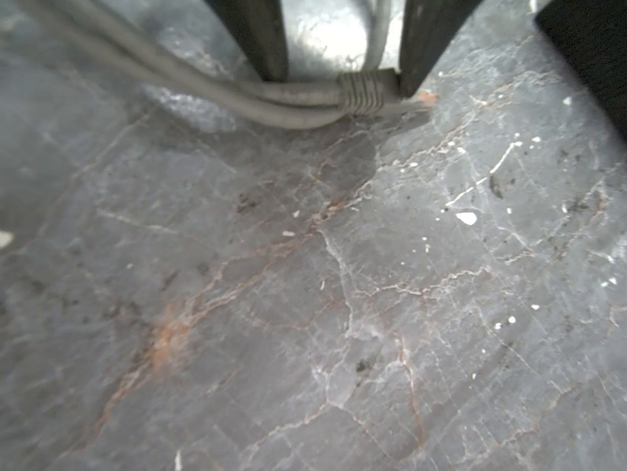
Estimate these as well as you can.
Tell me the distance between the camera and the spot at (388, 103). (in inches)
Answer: Approx. 3 inches
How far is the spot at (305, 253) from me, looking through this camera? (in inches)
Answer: Approx. 4 inches
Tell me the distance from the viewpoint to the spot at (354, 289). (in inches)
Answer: Approx. 4 inches
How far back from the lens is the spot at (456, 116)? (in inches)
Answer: Approx. 4 inches
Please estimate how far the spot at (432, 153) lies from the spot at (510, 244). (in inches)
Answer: Approx. 2 inches
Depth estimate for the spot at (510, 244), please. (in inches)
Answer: Approx. 4 inches
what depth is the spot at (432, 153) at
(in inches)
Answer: Approx. 4 inches
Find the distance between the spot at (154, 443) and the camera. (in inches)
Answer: Approx. 4 inches
